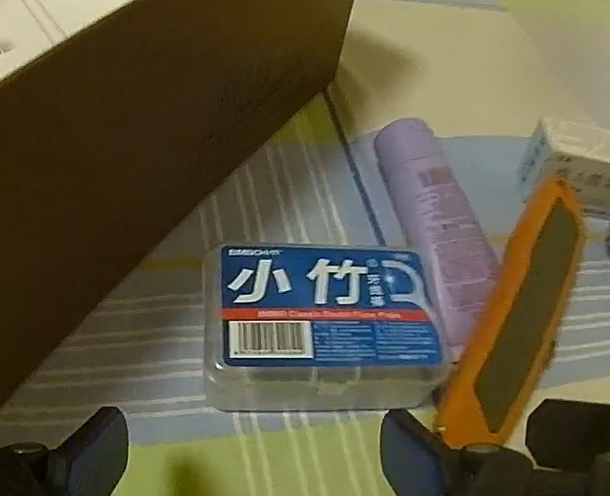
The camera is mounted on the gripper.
The z-distance from the camera to the point at (347, 282) is 0.215 m.
As far as I can tell, the point at (202, 54) is 0.197 m from the camera.
The range from the camera to the point at (197, 335) is 0.226 m.
The point at (58, 282) is at a depth of 0.190 m.
Depth-wise, of the point at (566, 6) and the point at (184, 337), the nearer is the point at (184, 337).
The point at (363, 433) sits 0.212 m from the camera.
Taking depth into account, the point at (202, 54) and the point at (184, 337) are 0.102 m apart.
